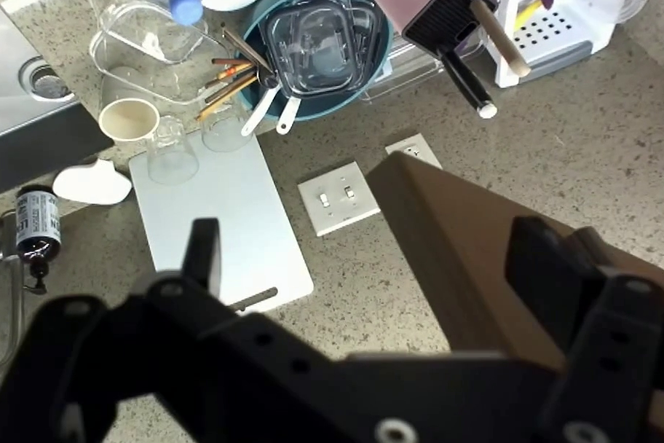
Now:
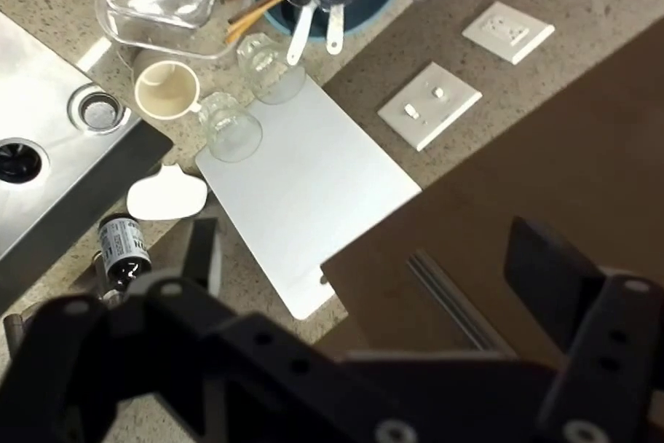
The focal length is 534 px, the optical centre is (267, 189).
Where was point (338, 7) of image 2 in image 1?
[297, 99]
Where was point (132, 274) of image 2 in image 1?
[40, 250]
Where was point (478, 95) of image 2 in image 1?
[377, 209]
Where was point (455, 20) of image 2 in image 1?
[384, 131]
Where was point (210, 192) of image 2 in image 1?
[132, 192]
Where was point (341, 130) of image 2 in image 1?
[263, 194]
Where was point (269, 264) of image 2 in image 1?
hidden
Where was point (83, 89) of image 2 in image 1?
[42, 58]
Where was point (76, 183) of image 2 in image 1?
[4, 133]
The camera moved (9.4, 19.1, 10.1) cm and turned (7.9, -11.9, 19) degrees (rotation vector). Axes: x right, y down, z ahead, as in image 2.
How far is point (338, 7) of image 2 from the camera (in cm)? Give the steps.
In image 1: (297, 99)
Lens distortion: small
Without the rotation = (297, 99) rotated by (-7.9, 11.9, -19) degrees = (388, 148)
Parallax in y = 148 − 7 = 141 px
Pixels from centre = 148 − 189 = -41 px
Depth = (focal length × move down − pixels from centre × move ahead) / parallax = (534 × 19.1 − (-41) × 10.1) / 141 = (10199.4 − (-414.1)) / 141 = 10613.5 / 141 = 75.3 cm
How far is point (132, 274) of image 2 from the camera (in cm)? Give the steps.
In image 1: (40, 250)
Lens distortion: small
Without the rotation = (40, 250) rotated by (-7.9, 11.9, -19) degrees = (198, 371)
Parallax in y = 371 − 274 = 97 px
Pixels from centre = 371 − 189 = 182 px
Depth = (focal length × move down − pixels from centre × move ahead) / parallax = (534 × 19.1 − 182 × 10.1) / 97 = (10199.4 − 1838.2) / 97 = 8361.2 / 97 = 86.2 cm
